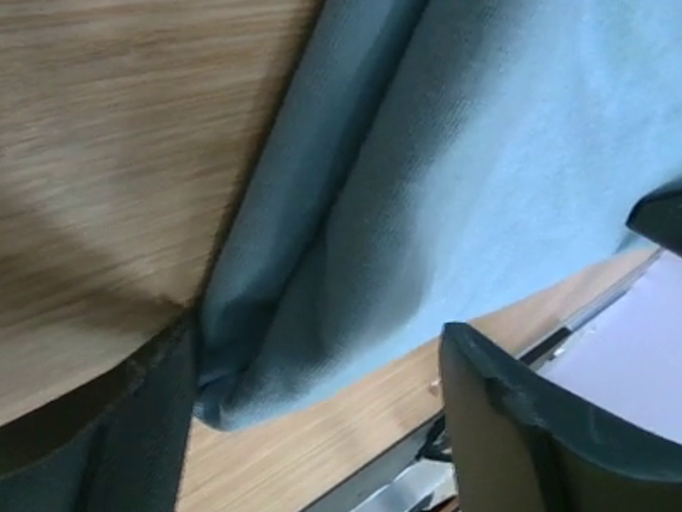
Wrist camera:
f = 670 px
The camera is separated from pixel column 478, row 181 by 15cm.
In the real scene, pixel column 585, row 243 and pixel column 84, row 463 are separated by 23cm, point to point.
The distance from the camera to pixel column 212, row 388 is 16cm.
